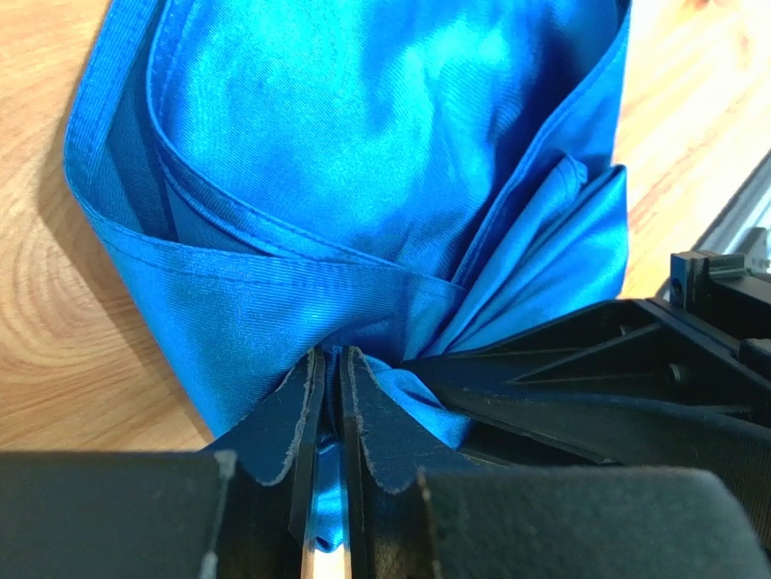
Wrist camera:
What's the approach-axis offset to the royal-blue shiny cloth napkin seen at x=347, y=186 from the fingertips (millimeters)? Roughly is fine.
47 mm.
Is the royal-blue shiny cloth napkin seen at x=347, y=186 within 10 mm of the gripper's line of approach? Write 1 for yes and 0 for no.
0
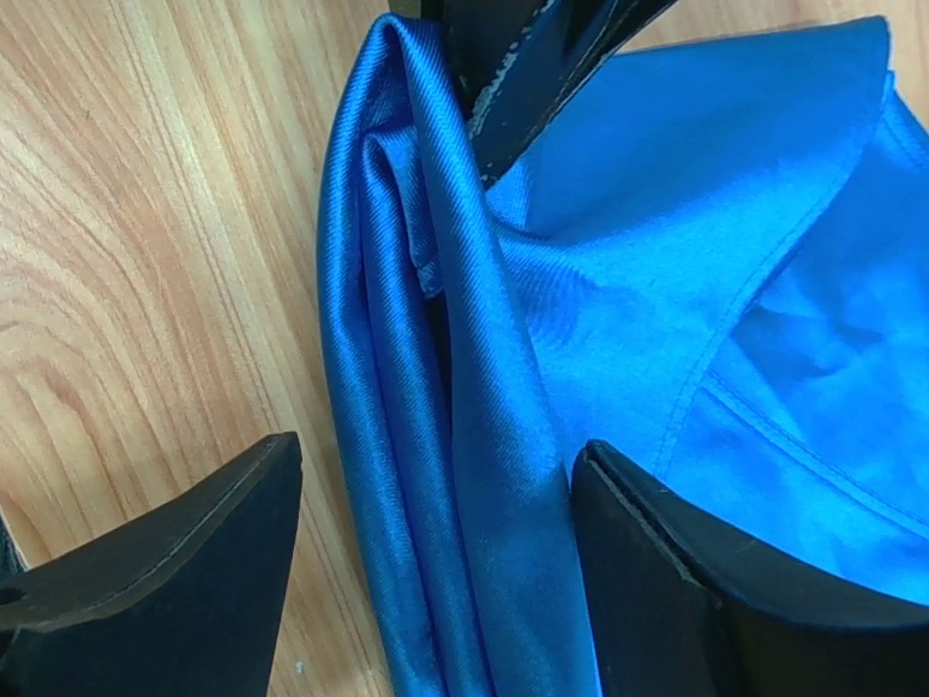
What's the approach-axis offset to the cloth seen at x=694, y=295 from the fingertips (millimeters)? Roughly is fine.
53 mm.
